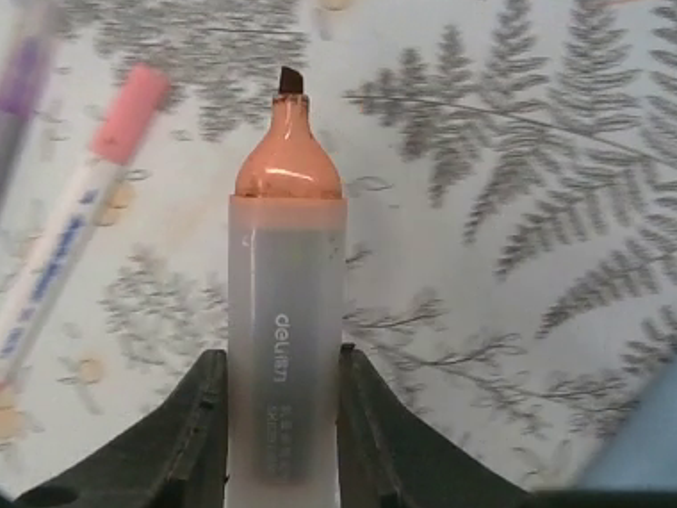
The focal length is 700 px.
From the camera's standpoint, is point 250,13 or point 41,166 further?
point 41,166

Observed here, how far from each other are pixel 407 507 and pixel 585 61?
14.4cm

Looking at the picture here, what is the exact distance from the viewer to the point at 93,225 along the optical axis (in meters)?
0.220

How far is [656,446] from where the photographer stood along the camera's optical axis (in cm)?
16.7

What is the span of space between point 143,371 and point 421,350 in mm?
88

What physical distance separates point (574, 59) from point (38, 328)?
18.2cm

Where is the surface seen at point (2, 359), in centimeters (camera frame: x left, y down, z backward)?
(11.2, 3.5, -22.5)

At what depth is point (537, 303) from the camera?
0.183 metres

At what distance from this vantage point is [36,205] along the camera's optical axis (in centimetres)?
22.8

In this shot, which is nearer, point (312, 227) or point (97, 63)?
point (312, 227)

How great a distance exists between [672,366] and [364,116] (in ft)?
0.329

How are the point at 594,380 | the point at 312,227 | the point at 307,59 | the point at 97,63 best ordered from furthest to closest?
the point at 97,63 > the point at 307,59 > the point at 594,380 > the point at 312,227

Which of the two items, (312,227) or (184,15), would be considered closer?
(312,227)

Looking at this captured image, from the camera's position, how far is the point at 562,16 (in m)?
0.182

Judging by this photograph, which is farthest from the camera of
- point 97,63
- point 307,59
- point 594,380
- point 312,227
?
point 97,63

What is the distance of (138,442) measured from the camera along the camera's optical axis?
0.300 ft

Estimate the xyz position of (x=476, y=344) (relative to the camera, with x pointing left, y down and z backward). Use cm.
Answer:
(-3.6, 2.4, -18.7)

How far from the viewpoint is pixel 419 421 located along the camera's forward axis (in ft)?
0.334

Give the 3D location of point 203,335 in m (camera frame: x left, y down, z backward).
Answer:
(0.041, 0.025, -0.210)

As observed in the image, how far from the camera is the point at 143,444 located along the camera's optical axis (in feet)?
0.297

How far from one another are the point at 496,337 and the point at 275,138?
0.085 m

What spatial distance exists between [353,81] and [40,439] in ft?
0.509

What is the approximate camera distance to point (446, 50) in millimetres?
190
